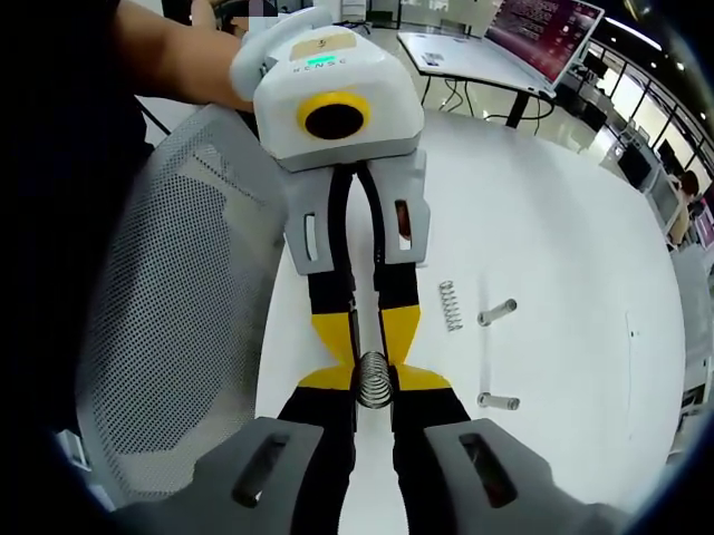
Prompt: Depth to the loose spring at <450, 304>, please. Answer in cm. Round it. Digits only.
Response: 23

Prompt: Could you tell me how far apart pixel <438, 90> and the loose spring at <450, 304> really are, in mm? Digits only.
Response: 824

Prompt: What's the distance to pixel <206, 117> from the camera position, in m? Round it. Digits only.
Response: 0.17

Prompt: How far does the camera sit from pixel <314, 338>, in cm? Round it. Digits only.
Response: 22

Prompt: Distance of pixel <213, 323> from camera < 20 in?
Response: yes

